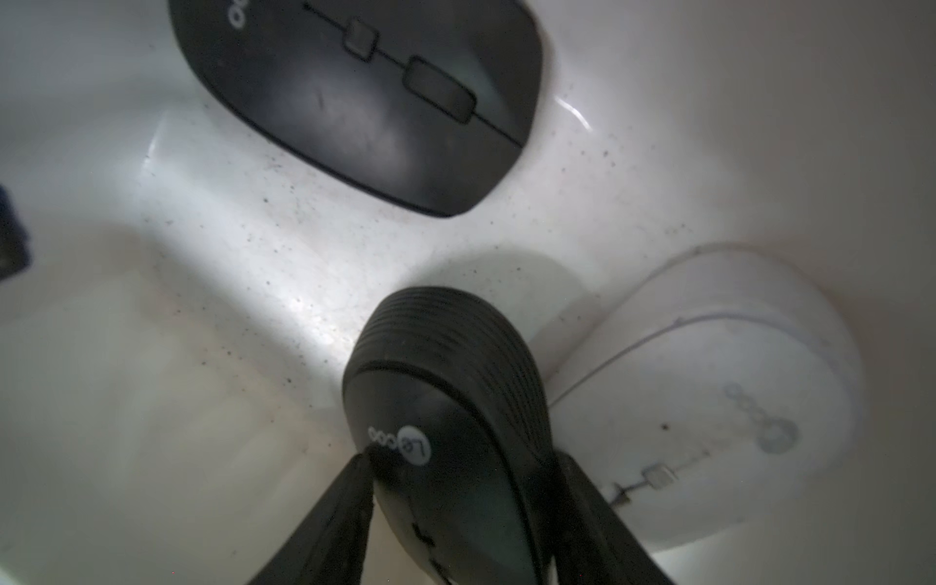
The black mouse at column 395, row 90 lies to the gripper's left.
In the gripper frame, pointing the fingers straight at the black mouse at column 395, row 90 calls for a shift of 2cm to the left and 9cm up.
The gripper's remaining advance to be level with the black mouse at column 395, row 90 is 2cm.
